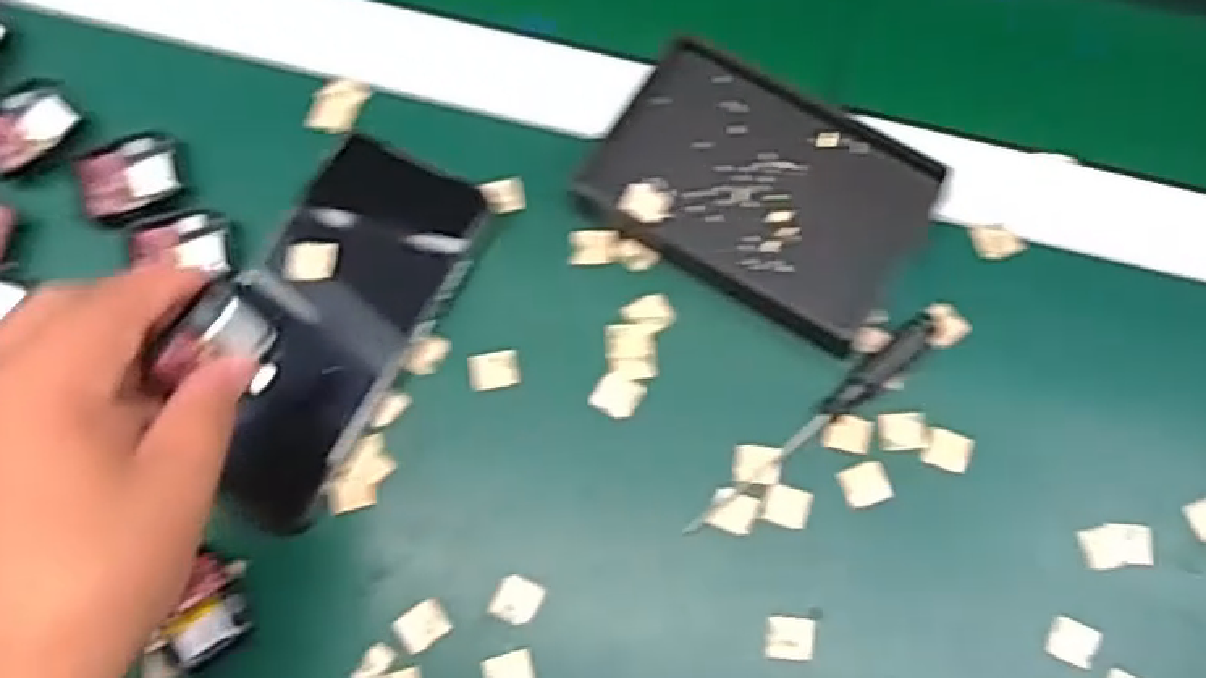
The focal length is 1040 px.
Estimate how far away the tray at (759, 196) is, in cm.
44.4
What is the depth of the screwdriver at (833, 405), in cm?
41.8
